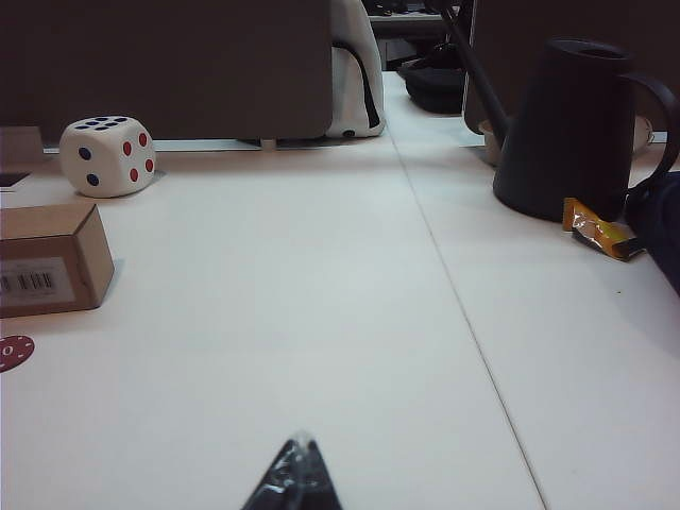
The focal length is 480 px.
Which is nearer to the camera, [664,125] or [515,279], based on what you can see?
[515,279]

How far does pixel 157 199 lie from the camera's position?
0.590m

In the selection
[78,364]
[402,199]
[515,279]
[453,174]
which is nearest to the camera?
[78,364]

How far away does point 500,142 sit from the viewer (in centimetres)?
61.5

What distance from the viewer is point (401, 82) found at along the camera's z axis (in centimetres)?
125.7

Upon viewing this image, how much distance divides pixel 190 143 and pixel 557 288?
2.004ft

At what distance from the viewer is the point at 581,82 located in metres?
0.475

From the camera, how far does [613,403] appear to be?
11.87 inches

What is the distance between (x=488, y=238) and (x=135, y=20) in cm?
54.6

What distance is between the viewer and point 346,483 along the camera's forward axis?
0.254 metres

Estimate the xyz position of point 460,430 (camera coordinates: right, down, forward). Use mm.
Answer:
(67, 104, 284)

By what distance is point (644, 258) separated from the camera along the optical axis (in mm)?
458

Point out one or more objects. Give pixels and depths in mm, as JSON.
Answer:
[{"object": "large die", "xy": [106, 155], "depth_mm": 564}]

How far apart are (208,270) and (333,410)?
206 millimetres

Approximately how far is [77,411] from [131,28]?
1.820 feet

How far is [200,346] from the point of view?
0.351 m

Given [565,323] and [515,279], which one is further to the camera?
[515,279]

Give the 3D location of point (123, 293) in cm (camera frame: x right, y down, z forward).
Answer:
(-18.9, 3.4, 41.1)
